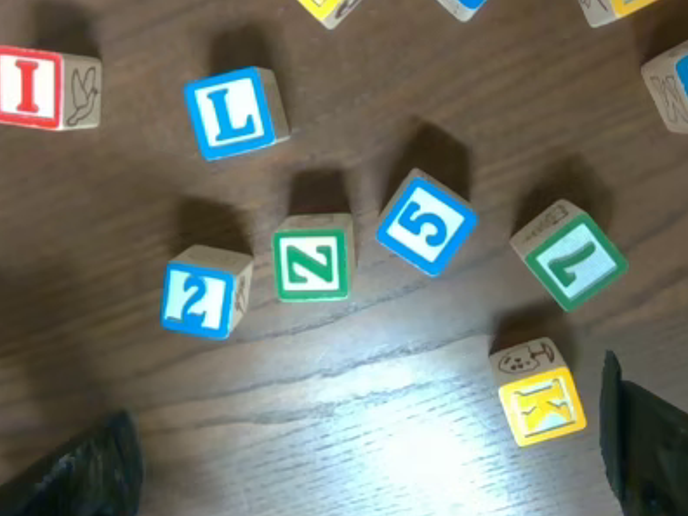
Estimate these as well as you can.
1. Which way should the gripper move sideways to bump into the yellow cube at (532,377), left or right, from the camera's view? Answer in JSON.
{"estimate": "right"}
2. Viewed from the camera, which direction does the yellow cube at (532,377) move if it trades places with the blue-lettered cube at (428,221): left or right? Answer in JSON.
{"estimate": "left"}
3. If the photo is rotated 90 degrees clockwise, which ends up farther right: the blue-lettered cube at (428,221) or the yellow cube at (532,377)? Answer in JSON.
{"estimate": "the blue-lettered cube"}
